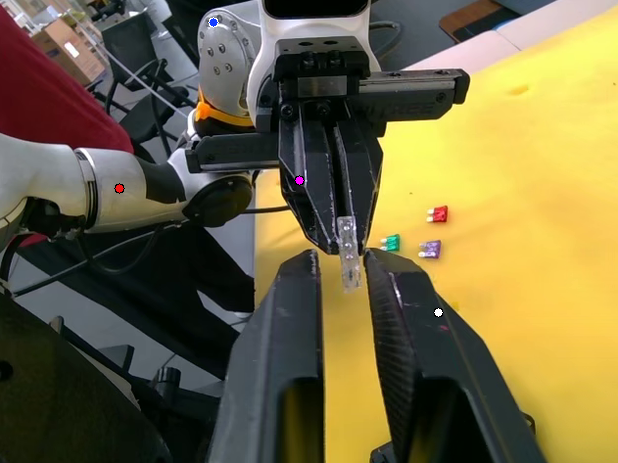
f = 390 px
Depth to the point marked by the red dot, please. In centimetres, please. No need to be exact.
29 centimeters
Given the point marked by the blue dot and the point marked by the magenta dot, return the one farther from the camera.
The point marked by the blue dot
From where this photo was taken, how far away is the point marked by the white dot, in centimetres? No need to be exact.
7 centimeters
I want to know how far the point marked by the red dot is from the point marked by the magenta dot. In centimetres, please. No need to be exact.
22 centimeters
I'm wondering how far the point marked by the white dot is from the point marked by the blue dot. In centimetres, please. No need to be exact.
26 centimeters
